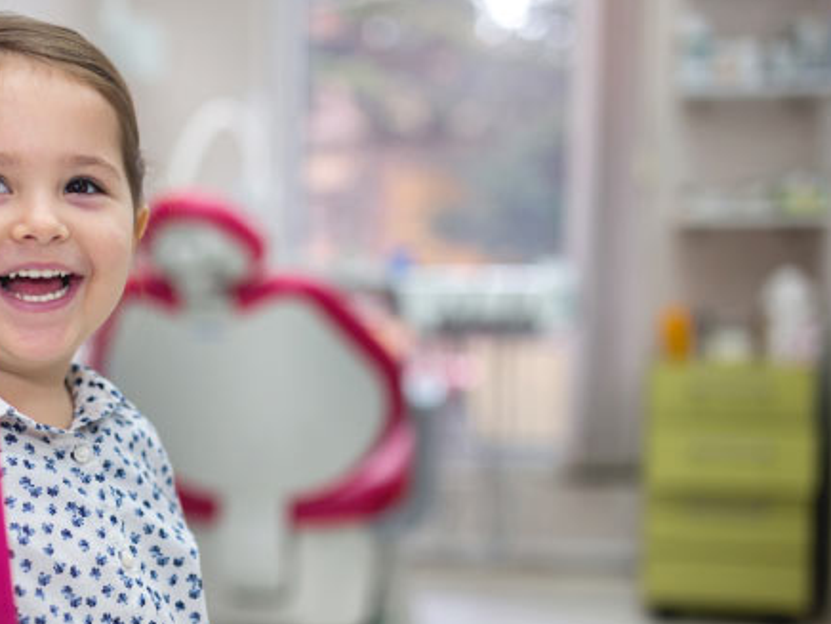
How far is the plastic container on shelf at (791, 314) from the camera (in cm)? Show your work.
Endpoints: (787, 264), (794, 364)
True size ~ 29.3 cm
Apparent size = sqrt((794 - 787)**2 + (364 - 264)**2) = 100 px
Focal length ~ 1250 px
Distance from the camera = focal length * true size / apparent size = 1250 * 29.3 / 100 = 366.2 cm
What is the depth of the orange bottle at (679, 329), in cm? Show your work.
Endpoints: (677, 305), (676, 361)
True size ~ 16.6 cm
Apparent size = sqrt((677 - 676)**2 + (361 - 305)**2) = 56 px
Distance from the camera = focal length * true size / apparent size = 1250 * 16.6 / 56 = 370.5 cm
